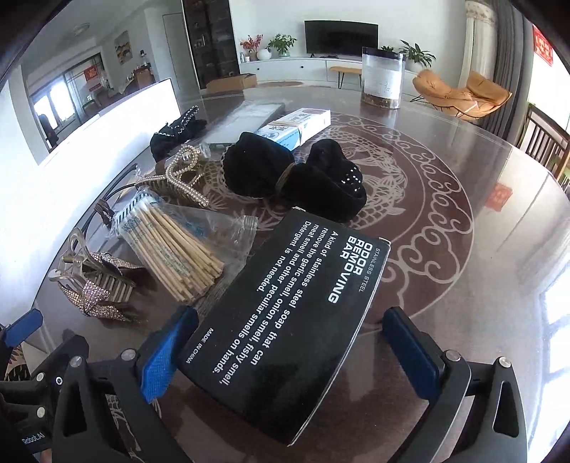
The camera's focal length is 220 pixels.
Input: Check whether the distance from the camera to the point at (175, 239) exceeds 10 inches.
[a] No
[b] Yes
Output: a
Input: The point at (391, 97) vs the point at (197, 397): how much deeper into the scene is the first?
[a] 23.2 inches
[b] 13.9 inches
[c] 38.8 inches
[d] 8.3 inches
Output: d
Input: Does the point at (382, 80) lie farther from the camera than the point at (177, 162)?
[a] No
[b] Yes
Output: b
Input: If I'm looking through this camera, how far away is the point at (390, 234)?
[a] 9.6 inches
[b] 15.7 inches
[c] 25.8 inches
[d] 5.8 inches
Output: d
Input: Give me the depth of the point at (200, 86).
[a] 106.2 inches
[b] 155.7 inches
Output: a
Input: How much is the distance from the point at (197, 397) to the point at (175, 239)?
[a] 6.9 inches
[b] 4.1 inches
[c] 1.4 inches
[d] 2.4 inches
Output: b
